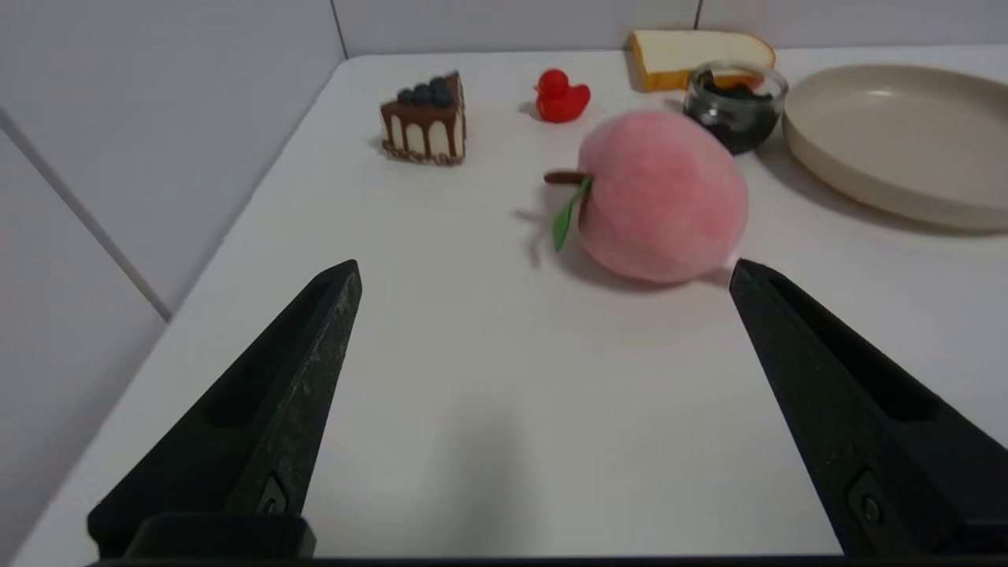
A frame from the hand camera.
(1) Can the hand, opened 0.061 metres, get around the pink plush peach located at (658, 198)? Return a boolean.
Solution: False
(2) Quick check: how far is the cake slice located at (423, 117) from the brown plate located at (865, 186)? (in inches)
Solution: 12.9
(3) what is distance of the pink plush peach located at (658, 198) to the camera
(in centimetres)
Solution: 28.4
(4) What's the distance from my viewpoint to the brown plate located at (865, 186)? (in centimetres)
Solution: 35.0
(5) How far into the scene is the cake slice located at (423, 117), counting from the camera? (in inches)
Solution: 16.1
